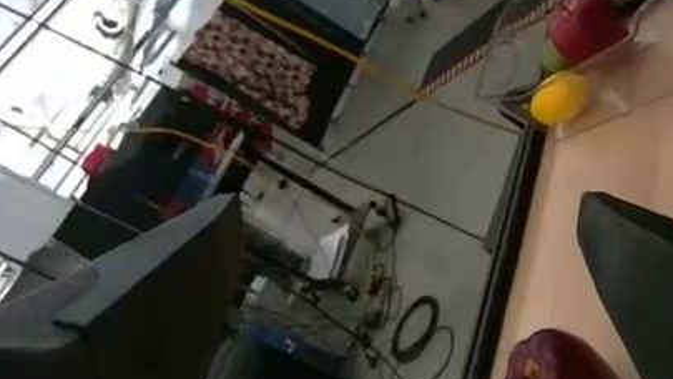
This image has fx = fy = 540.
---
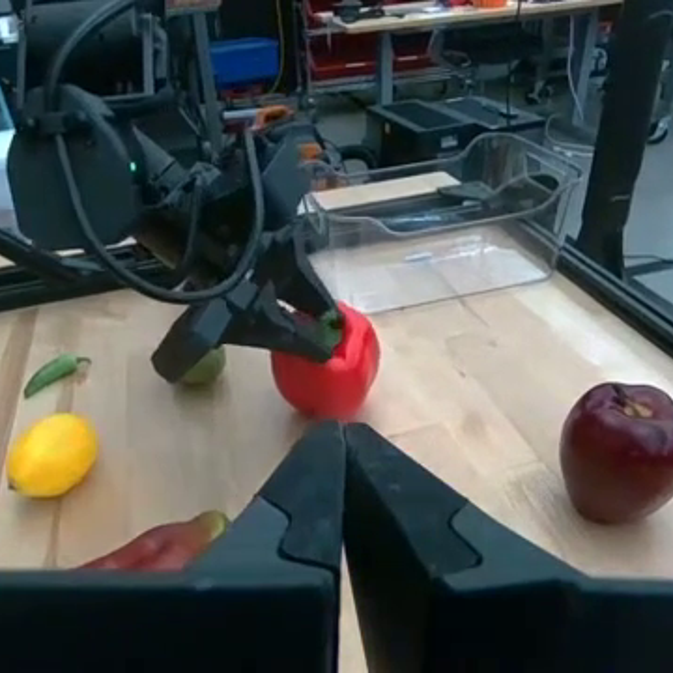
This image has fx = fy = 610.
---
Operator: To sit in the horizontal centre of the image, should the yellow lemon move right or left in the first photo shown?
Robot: left
